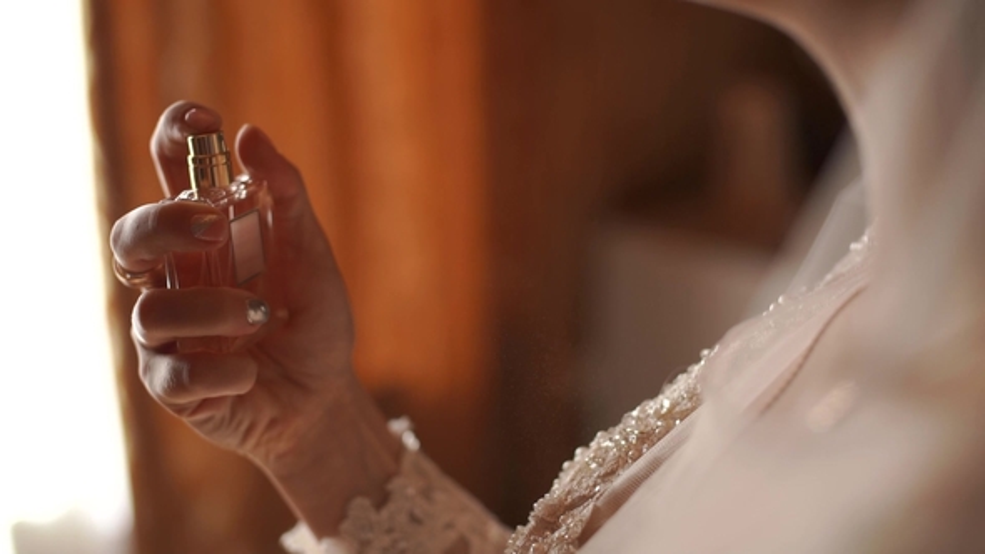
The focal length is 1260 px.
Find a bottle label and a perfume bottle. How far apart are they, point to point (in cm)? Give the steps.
Bottle label: at (247, 246), depth ≈ 51.7 cm
Perfume bottle: at (241, 234), depth ≈ 51.0 cm
Gap across the image ≈ 0.5 cm
Depth gap = 51.7 − 51.0 = 0.7 cm
Total distance = √(gap across the image² + depth gap²) = √(0.5² + 0.7²) = 0.9 cm
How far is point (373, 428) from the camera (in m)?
0.602
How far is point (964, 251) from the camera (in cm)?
39.4
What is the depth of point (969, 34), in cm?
40.5
